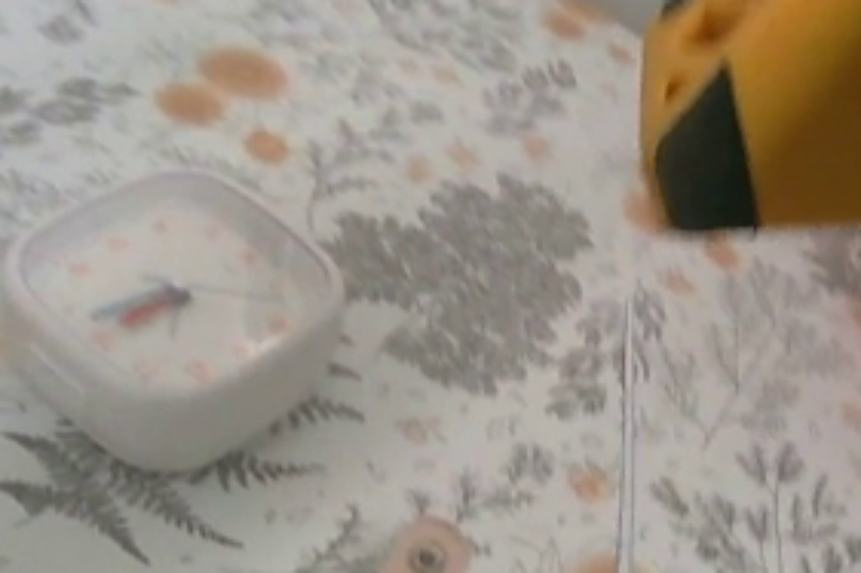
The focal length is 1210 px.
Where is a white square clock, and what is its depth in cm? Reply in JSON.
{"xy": [173, 314], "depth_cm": 38.2}
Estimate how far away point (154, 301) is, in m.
0.381
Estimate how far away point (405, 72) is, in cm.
60.6
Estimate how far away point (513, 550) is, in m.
0.408
